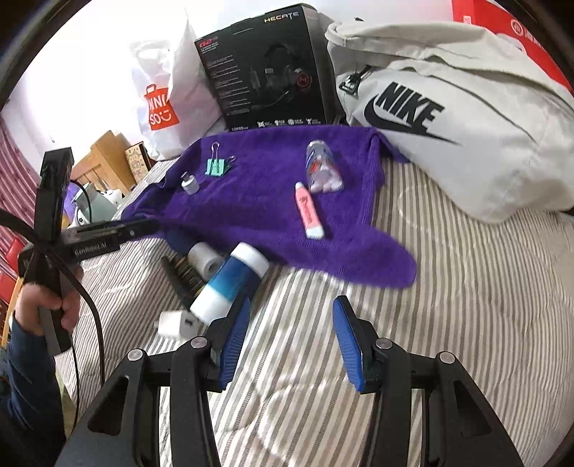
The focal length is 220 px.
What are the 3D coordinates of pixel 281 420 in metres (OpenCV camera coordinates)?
(-0.008, 0.130, 0.126)

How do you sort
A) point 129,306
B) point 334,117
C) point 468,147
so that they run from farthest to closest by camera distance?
point 334,117
point 129,306
point 468,147

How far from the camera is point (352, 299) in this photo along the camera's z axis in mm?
172

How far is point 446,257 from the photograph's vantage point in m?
0.170

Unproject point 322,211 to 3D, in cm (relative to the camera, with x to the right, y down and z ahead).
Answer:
(3.2, -3.5, 23.1)

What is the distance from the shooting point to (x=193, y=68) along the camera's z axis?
0.912ft

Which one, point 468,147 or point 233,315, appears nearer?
point 233,315

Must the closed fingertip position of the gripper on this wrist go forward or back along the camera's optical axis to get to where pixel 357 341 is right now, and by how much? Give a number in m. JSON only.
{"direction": "back", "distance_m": 0.054}

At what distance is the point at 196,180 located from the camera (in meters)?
0.305

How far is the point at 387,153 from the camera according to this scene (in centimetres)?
25.8

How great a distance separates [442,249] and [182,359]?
0.218 m

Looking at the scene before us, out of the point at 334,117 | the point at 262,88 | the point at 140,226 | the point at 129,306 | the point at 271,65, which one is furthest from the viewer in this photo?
the point at 334,117

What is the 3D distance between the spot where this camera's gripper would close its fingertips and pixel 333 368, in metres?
0.064

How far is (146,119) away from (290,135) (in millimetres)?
335

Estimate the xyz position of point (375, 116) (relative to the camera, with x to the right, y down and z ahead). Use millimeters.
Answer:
(108, -165, 235)

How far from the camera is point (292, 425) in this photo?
12.2 centimetres

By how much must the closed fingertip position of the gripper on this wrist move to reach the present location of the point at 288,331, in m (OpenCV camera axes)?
(-0.004, 0.034, 0.041)

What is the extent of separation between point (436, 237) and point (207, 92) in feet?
1.471

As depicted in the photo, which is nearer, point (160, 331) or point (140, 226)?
point (160, 331)

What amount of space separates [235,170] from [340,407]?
12.82 inches

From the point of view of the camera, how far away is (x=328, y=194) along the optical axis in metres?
0.243

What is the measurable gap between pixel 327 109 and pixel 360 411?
1.337ft

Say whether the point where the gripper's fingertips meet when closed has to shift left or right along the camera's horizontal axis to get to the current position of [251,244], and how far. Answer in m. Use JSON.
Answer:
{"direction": "left", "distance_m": 0.037}

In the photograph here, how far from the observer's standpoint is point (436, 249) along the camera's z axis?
0.178 meters

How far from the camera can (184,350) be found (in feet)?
0.225

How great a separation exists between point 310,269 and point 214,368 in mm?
138

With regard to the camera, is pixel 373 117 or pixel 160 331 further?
pixel 373 117
